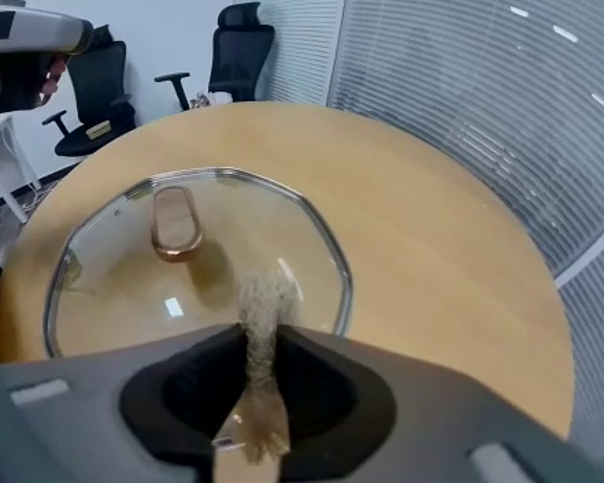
Relative to the camera, the lid located at (132,286) sits at a depth of 15.0 cm.
The z-distance from the camera to the spot at (274,47) is 93.4 cm.
Measured in 3D, the distance from the spot at (333,352) to the lid located at (132,286) is 18.1 cm.
The depth of the spot at (217,103) exceeds that of the spot at (343,204) by 75.1 cm.
The estimated depth of the spot at (359,211) from the camera is 28.4 cm.
The distance between the lens and the spot at (321,136) is 44.1 cm.
From where the picture was taken, the spot at (333,352) is about 8.1 cm away.
